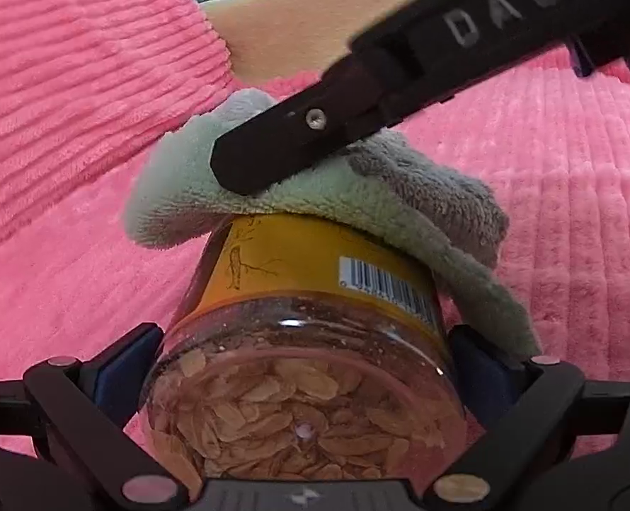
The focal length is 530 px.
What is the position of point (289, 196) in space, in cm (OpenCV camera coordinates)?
(-0.7, -1.5, 13.9)

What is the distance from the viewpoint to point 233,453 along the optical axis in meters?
0.111

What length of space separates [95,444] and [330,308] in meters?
0.055

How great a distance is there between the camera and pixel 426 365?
10.7 cm

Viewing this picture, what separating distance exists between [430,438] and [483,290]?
42 mm

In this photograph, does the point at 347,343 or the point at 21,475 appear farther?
the point at 347,343

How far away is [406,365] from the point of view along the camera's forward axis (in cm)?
10.7

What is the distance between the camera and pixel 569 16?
0.094m

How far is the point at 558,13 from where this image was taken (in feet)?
0.310

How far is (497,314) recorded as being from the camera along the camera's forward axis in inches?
5.13

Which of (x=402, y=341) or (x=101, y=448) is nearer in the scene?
(x=101, y=448)

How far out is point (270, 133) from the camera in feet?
0.437

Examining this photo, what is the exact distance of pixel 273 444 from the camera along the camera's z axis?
11.0cm

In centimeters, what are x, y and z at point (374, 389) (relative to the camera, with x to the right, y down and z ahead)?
(1.2, 2.8, 10.7)

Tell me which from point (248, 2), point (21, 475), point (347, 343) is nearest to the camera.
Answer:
point (21, 475)

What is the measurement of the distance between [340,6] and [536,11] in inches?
30.11

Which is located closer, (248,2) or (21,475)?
(21,475)

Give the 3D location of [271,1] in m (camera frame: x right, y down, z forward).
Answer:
(-0.072, -0.419, 0.810)

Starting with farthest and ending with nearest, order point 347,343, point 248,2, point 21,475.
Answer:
point 248,2, point 347,343, point 21,475

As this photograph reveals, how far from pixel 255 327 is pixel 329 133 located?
2.09 inches

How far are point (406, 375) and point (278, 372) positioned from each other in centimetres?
2.6

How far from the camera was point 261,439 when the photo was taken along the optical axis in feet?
0.360
